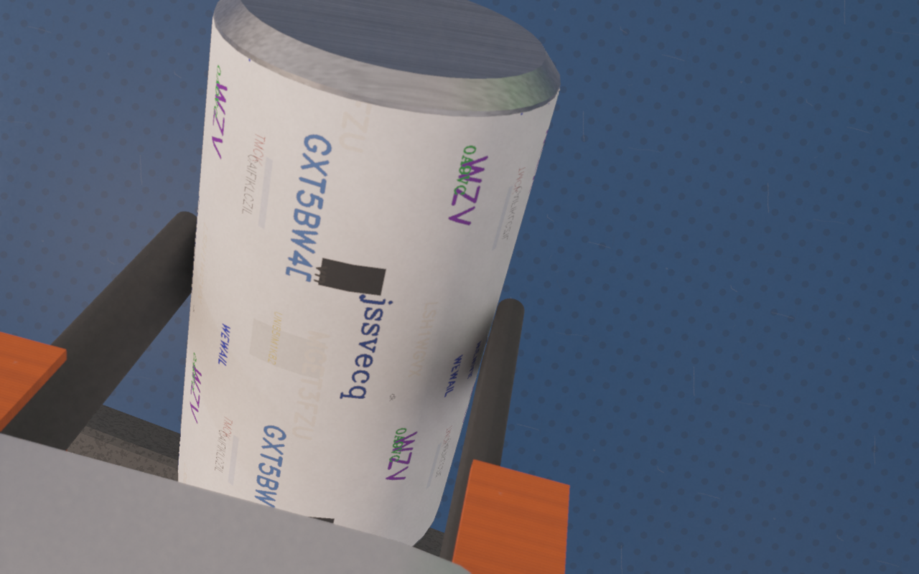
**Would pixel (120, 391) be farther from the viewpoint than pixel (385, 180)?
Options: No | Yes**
Yes

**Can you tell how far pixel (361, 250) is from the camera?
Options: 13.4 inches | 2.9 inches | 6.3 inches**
6.3 inches

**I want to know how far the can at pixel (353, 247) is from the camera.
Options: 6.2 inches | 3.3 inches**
6.2 inches

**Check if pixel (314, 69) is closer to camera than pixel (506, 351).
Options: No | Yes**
Yes

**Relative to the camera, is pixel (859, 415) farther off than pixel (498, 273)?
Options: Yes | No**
Yes

